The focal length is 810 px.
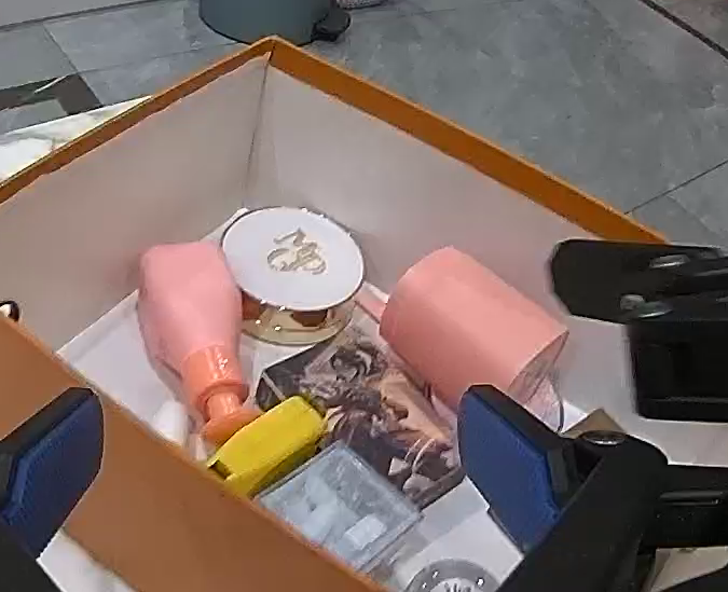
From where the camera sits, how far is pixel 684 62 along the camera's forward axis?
1794 mm

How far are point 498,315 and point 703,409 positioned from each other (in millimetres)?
213

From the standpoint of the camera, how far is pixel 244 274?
37.9 cm

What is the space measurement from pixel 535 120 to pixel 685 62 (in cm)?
65.5

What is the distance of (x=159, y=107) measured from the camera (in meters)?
0.323

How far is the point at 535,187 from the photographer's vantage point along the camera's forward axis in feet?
1.148

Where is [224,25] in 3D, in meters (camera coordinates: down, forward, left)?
(-0.483, 1.368, 0.245)

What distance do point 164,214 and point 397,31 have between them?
1271 mm

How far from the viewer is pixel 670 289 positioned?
0.140 metres

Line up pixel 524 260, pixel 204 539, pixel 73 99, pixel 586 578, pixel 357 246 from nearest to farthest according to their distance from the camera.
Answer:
pixel 586 578, pixel 204 539, pixel 524 260, pixel 357 246, pixel 73 99

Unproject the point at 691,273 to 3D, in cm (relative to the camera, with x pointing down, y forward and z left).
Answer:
(-0.3, 13.8, -6.0)

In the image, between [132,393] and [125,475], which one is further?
[132,393]

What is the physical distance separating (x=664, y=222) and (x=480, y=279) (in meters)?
1.041

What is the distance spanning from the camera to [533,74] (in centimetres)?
154.2

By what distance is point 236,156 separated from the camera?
40.8 cm

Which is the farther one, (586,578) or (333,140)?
(333,140)

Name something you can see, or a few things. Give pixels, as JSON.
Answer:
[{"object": "orange box", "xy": [117, 466]}]

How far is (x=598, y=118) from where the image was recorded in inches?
58.21
